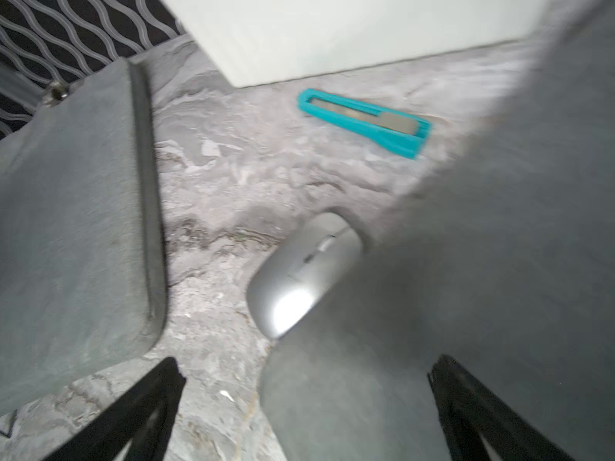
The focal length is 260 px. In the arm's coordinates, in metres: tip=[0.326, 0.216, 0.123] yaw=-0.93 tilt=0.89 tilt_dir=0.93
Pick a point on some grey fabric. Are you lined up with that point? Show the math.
Grey fabric: pixel (58, 281)
Where the gripper would land if lowered vertically: (356, 361)
Offset right in the image: about -0.333 m
Offset up in the image: about 0.067 m
Image right, in the arm's axes = (cos(yaw), sin(yaw)) = (cos(-0.93), sin(-0.93)) = (0.598, -0.802)
Image up, in the arm's axes = (-sin(yaw), cos(yaw)) = (0.802, 0.598)
Move = offset right * image right + offset up * image up = -0.333 * (0.598, -0.802) + 0.067 * (0.802, 0.598) = (-0.145, 0.307) m
Target = tip + move = (0.326, 0.216) + (-0.145, 0.307) = (0.181, 0.523) m
Distance to move = sqrt((-0.145)^2 + 0.307^2) = 0.340 m
Lined up (within 0.02 m)? 0.340 >= 0.02, so no
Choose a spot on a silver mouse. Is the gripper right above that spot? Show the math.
Silver mouse: pixel (319, 252)
Where the gripper would land if lowered vertically: (356, 361)
Offset right in the image: about -0.026 m
Offset up in the image: about 0.071 m
Image right, in the arm's axes = (cos(yaw), sin(yaw)) = (cos(-0.93), sin(-0.93)) = (0.598, -0.802)
Image up, in the arm's axes = (-sin(yaw), cos(yaw)) = (0.802, 0.598)
Move = offset right * image right + offset up * image up = -0.026 * (0.598, -0.802) + 0.071 * (0.802, 0.598) = (0.041, 0.063) m
Target = tip + move = (0.326, 0.216) + (0.041, 0.063) = (0.367, 0.279) m
Distance to move = sqrt(0.041^2 + 0.063^2) = 0.075 m
Lined up (within 0.02 m)? 0.075 >= 0.02, so no
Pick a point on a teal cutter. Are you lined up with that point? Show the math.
Teal cutter: pixel (399, 130)
Where the gripper would land if lowered vertically: (356, 361)
Offset right in the image: about 0.044 m
Offset up in the image: about 0.164 m
Image right, in the arm's axes = (cos(yaw), sin(yaw)) = (cos(-0.93), sin(-0.93)) = (0.598, -0.802)
Image up, in the arm's axes = (-sin(yaw), cos(yaw)) = (0.802, 0.598)
Move = offset right * image right + offset up * image up = 0.044 * (0.598, -0.802) + 0.164 * (0.802, 0.598) = (0.158, 0.063) m
Target = tip + move = (0.326, 0.216) + (0.158, 0.063) = (0.484, 0.279) m
Distance to move = sqrt(0.158^2 + 0.063^2) = 0.170 m
Lined up (within 0.02 m)? 0.170 >= 0.02, so no
